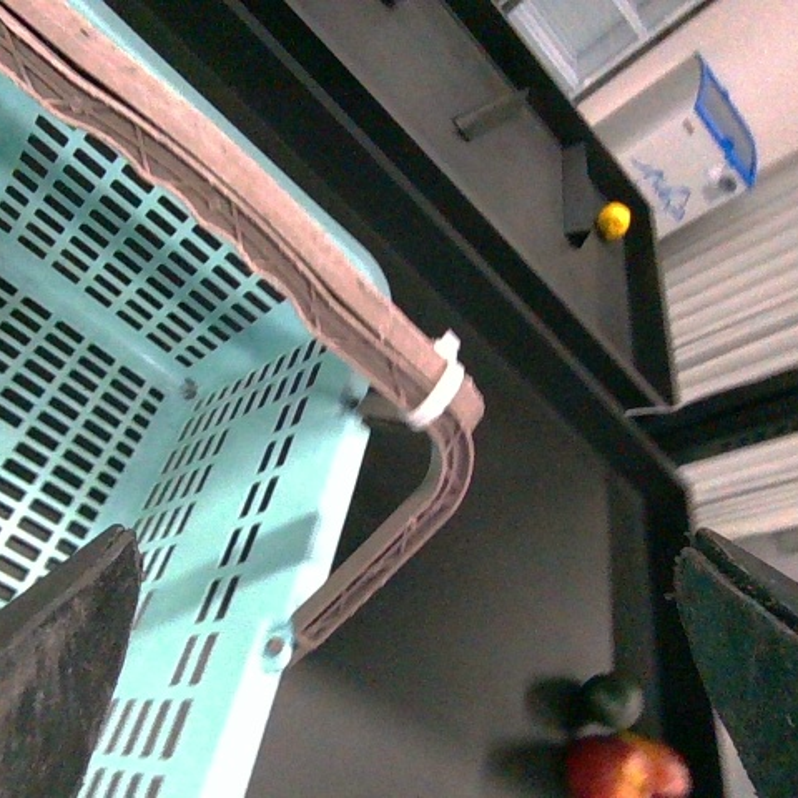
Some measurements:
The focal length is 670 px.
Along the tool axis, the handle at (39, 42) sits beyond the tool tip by 10 centimeters.
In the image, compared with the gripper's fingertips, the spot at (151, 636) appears lower.
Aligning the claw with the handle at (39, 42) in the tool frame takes 8 centimeters to the left and 7 centimeters up.
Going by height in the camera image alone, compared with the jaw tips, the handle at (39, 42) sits higher.
